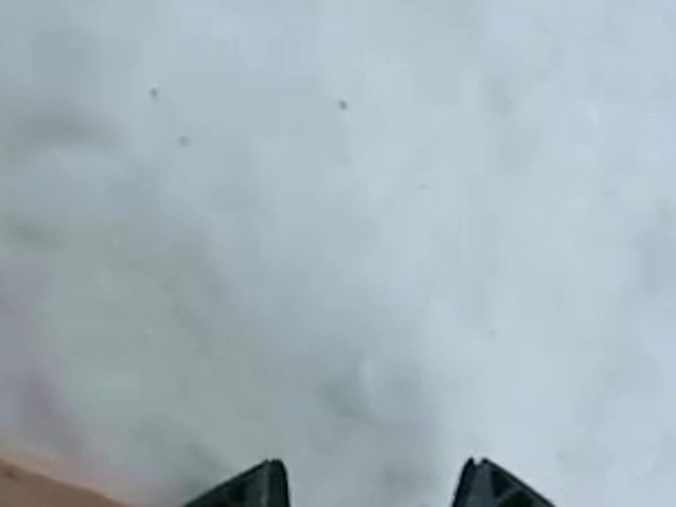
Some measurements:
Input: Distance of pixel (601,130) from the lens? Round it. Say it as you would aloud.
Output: Five inches
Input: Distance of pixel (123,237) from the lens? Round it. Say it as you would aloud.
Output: Five inches
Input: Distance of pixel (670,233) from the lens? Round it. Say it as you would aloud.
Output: Five inches
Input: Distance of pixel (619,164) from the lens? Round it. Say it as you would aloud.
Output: Five inches
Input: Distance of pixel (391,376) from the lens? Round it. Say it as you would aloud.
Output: Five inches
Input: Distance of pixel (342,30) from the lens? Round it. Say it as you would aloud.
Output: Five inches
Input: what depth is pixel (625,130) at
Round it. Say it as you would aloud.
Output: Five inches
